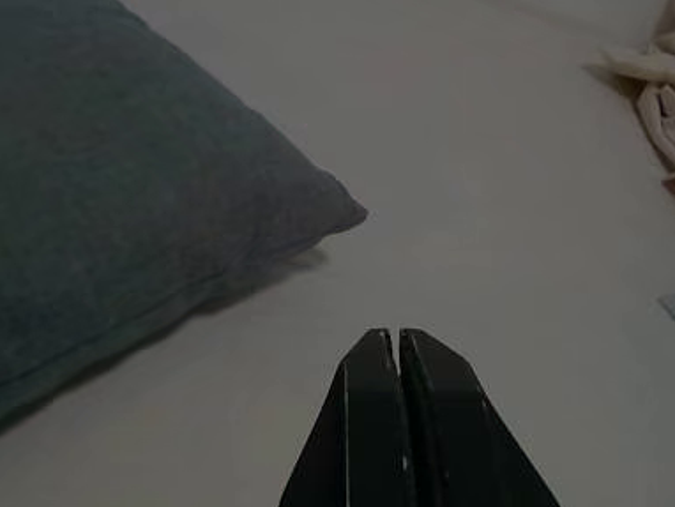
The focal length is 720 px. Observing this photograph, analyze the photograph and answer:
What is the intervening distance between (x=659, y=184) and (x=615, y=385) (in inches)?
12.03

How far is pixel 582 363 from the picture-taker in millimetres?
505

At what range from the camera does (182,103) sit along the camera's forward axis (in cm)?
37.2

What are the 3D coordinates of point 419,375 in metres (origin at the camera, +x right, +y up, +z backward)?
(0.010, -0.015, -0.090)

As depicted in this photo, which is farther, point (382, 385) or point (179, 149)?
point (179, 149)

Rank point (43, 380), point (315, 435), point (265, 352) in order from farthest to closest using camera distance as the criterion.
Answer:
1. point (265, 352)
2. point (43, 380)
3. point (315, 435)

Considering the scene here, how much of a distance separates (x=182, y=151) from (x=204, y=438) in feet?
0.490

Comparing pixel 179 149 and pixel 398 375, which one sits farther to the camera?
pixel 179 149

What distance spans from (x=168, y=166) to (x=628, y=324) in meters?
0.381

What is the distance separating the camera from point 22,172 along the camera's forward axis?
0.310 m

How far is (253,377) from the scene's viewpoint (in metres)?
0.410

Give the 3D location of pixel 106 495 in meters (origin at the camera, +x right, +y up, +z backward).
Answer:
(-0.110, -0.116, -0.342)

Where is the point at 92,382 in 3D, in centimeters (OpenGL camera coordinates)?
(-13.0, -6.8, -37.9)

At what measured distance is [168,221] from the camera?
334 millimetres

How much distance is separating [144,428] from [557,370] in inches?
11.01

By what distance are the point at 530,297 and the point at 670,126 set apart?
363 mm

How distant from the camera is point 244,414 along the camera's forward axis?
392 mm

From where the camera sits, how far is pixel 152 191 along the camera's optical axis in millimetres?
334

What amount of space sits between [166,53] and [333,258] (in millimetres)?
174

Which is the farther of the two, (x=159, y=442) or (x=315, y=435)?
(x=159, y=442)

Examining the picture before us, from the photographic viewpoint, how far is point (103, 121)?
34.4cm

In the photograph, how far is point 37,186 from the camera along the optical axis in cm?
30.8

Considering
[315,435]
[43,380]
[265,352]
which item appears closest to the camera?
[315,435]
